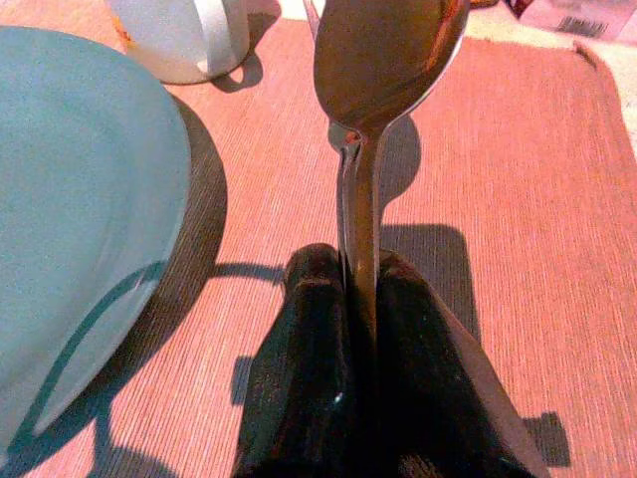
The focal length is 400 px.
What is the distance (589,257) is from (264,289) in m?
0.128

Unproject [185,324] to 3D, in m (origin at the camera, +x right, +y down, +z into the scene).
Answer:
(-0.047, 0.032, 0.143)

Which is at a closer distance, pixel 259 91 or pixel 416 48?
pixel 416 48

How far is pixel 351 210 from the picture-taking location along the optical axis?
3.47 inches

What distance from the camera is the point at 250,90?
0.217 metres

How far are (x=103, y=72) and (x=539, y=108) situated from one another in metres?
0.215

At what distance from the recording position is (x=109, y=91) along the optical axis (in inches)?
6.93

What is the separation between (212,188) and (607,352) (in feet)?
0.534

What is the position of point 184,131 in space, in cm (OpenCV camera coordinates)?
(-5.5, -4.1, 16.4)

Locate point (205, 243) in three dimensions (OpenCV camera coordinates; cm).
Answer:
(-4.5, 0.4, 16.2)

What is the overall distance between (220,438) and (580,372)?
11.9 centimetres

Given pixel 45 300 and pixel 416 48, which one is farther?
pixel 45 300

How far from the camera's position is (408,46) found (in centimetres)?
10.3

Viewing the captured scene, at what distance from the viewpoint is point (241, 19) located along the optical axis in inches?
8.30

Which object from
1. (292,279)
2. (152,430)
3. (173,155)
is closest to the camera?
(292,279)

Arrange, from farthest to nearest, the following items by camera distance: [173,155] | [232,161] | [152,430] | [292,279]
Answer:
1. [232,161]
2. [173,155]
3. [152,430]
4. [292,279]

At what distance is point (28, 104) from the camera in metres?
0.192

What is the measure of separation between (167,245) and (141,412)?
53 millimetres

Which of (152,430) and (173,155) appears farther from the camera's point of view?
(173,155)

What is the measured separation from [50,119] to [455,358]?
0.679 feet

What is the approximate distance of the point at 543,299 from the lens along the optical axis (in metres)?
0.149

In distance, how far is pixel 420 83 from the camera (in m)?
0.099

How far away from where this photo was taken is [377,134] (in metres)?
0.100
